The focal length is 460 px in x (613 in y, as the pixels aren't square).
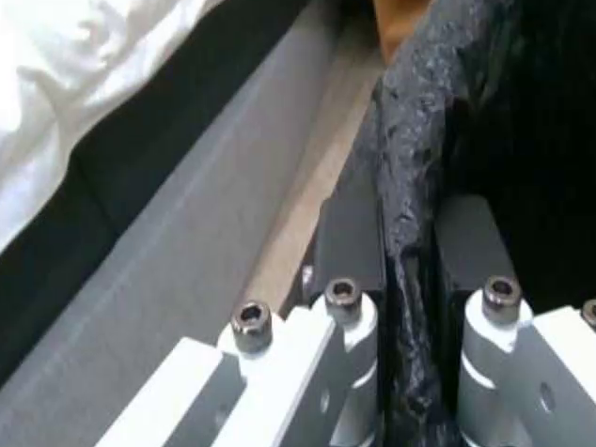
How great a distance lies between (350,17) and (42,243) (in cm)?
107.9

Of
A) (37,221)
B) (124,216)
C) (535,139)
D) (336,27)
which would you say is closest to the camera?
(535,139)

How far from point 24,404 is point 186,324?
0.196 meters

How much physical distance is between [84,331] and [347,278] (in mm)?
497

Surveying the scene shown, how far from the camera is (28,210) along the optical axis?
1.470ft

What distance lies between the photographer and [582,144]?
6.75 inches

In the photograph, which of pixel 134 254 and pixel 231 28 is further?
pixel 231 28

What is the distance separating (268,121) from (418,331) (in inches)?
28.89

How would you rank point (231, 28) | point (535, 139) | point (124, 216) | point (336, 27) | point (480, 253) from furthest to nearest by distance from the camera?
point (336, 27), point (231, 28), point (124, 216), point (535, 139), point (480, 253)

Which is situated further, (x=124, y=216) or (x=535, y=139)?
(x=124, y=216)

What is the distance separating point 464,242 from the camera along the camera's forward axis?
0.105m

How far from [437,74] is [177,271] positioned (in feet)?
1.797

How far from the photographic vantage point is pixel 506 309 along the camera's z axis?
0.286 feet

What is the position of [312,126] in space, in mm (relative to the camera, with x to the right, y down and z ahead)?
(33, -157, 986)

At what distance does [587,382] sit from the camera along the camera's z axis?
66mm

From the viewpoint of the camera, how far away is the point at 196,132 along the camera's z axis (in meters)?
0.673

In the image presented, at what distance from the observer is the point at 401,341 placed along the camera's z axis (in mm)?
99

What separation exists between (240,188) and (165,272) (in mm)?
169

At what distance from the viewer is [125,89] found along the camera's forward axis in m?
0.528

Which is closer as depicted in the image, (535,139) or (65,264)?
(535,139)

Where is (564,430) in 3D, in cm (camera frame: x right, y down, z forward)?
(4.4, 2.6, 7.2)

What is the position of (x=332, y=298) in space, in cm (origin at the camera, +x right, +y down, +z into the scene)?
(0.7, 1.1, 9.3)

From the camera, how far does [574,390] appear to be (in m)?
0.068
